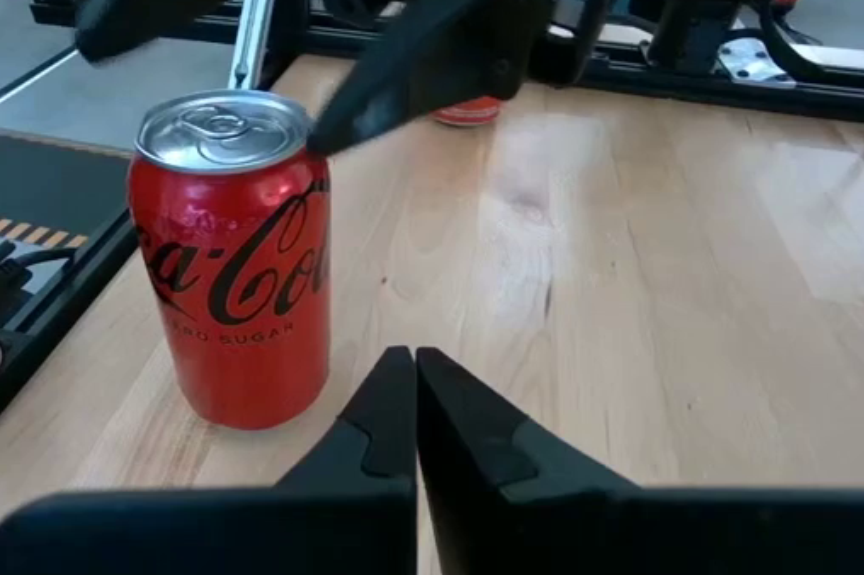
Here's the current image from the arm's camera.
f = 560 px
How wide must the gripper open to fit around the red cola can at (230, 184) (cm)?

Probably around 5.7 cm.

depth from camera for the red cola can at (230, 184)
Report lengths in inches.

6.0 in from the camera.

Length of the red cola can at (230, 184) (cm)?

Around 12.3 cm, longest side.

